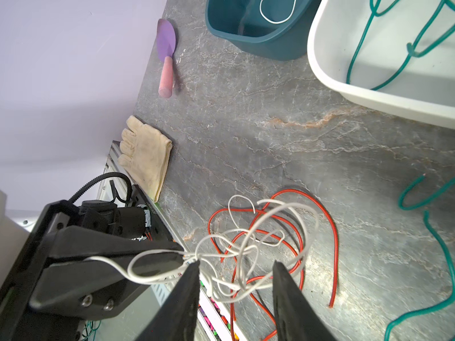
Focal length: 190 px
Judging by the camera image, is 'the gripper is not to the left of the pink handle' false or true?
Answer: true
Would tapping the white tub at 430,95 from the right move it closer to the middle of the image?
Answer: yes
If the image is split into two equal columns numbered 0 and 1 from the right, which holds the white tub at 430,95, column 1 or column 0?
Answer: column 0
